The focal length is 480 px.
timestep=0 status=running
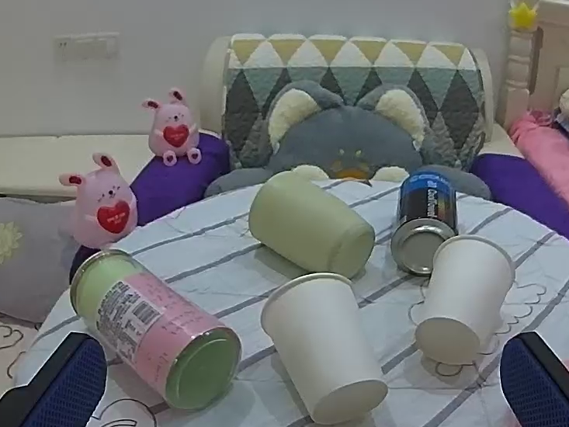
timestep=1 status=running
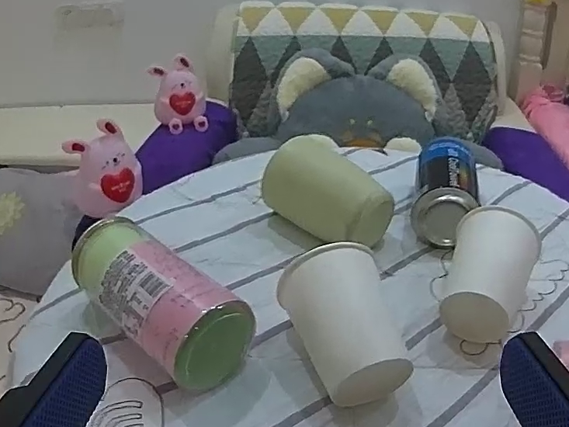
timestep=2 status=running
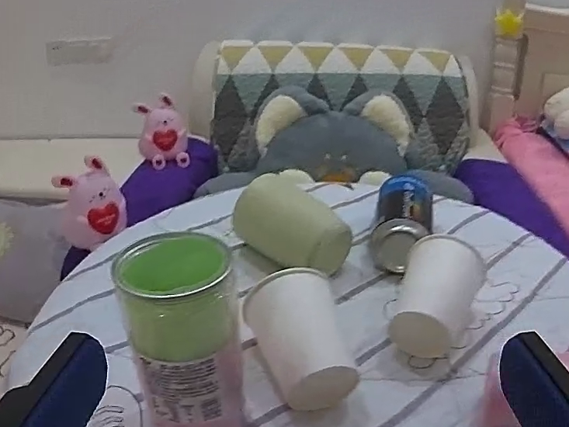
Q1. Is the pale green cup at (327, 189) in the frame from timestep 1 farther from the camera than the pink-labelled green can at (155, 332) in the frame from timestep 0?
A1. yep

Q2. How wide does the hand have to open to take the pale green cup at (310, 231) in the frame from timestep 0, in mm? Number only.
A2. 72

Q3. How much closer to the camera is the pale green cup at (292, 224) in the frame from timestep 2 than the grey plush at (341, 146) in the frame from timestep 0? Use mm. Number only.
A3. 592

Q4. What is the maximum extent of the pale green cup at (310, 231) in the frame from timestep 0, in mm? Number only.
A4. 120

